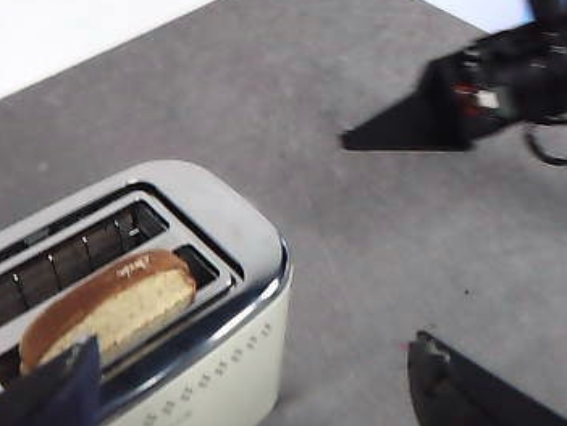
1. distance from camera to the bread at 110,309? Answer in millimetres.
About 391 mm.
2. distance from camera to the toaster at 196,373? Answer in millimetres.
About 428 mm.
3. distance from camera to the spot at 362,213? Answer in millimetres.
About 751 mm.
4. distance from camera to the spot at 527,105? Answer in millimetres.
About 465 mm.
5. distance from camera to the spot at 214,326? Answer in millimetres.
About 430 mm.
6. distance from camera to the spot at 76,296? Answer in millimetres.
About 380 mm.
